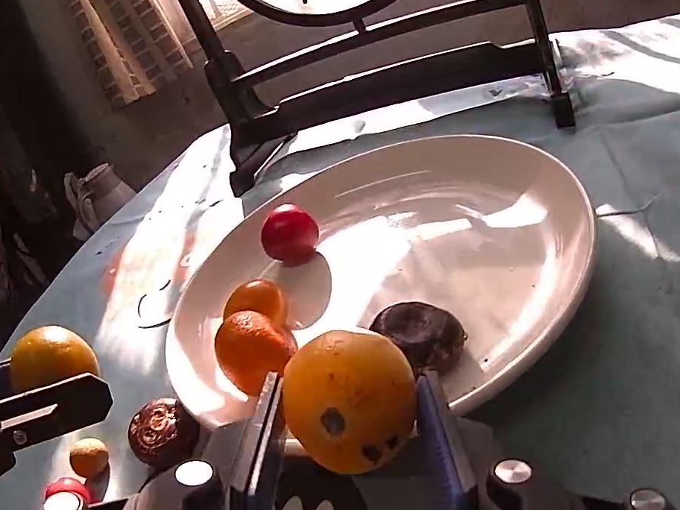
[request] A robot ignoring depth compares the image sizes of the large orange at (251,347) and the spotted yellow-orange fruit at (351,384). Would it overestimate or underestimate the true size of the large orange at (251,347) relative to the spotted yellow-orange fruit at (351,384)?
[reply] underestimate
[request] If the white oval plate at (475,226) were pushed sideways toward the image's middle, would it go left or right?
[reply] left
